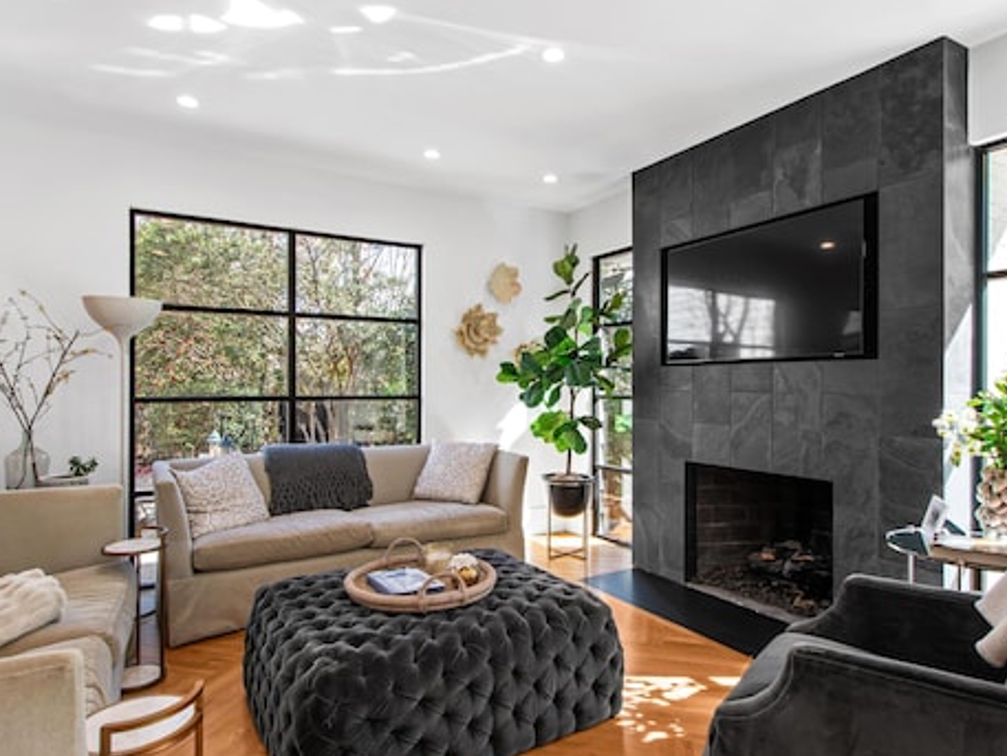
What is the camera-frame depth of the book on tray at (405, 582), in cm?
243.2
